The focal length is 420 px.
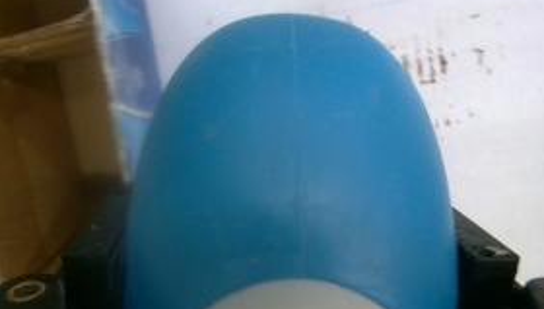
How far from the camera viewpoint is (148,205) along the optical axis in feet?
0.245

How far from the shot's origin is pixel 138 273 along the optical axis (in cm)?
7.2

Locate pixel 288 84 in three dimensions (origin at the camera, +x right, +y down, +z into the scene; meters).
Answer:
(0.003, -0.012, 0.077)

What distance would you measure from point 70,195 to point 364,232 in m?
0.343

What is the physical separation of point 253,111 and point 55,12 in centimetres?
36.7

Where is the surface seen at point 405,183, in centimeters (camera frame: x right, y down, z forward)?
(2.3, 0.5, 7.6)

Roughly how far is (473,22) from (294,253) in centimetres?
40.6

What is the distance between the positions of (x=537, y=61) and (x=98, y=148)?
0.415 meters

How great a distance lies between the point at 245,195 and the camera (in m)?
0.069

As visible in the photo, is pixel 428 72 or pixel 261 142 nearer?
pixel 261 142

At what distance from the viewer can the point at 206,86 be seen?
0.258ft

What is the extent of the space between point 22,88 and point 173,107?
28.5 centimetres

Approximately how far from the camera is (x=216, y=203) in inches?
2.73

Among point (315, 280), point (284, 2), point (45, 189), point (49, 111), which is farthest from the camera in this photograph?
point (284, 2)

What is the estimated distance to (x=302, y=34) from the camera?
8.5 cm

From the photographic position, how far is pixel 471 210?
44.0 centimetres

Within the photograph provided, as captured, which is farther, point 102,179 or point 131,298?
point 102,179

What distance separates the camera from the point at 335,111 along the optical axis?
0.076 meters

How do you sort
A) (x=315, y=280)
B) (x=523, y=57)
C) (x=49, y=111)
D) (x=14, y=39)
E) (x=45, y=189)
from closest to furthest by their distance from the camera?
(x=315, y=280) → (x=14, y=39) → (x=45, y=189) → (x=49, y=111) → (x=523, y=57)

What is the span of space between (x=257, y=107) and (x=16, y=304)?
0.051 m

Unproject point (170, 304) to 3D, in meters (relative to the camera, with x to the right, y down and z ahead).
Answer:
(-0.017, 0.025, 0.068)

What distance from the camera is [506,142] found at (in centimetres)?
43.1

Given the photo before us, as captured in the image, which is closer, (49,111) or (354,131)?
(354,131)
